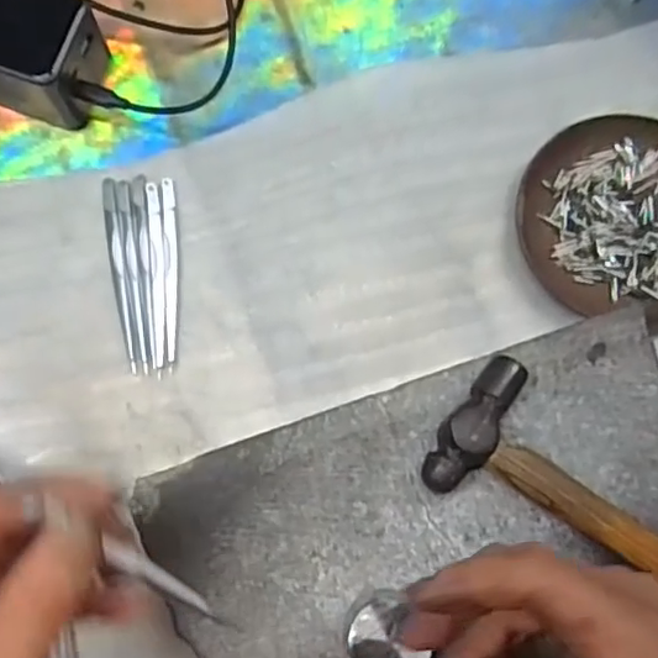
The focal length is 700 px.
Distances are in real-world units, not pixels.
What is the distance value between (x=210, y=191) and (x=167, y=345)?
0.090 meters

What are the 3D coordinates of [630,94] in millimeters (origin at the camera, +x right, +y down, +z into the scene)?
(169, -131, 424)

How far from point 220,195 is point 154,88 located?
0.077 m

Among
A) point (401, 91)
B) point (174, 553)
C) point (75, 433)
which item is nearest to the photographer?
point (174, 553)

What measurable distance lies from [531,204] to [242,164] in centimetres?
16.0

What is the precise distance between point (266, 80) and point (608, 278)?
0.223 meters

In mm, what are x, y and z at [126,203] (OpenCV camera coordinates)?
(-114, -70, 392)

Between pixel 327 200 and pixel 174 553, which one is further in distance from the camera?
pixel 327 200

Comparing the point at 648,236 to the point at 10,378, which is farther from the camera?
the point at 648,236

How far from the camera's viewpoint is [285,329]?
14.81 inches

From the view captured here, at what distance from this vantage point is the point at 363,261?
15.02 inches

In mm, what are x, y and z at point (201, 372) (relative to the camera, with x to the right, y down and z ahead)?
(-69, 24, 372)

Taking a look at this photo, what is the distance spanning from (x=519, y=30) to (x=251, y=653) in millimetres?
370

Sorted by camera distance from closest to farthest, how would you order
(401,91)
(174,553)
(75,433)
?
(174,553) → (75,433) → (401,91)

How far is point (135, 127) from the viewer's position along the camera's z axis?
40.6cm

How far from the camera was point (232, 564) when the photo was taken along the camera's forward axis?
0.973 ft

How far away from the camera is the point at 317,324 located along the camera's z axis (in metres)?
0.376

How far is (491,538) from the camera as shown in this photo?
308 mm

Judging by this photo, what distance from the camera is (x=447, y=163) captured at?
39.3 cm

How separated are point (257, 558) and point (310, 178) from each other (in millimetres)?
204

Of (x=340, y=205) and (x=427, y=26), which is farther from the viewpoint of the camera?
(x=427, y=26)

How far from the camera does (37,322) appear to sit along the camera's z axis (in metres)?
0.375

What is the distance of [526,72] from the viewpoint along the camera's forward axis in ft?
1.358
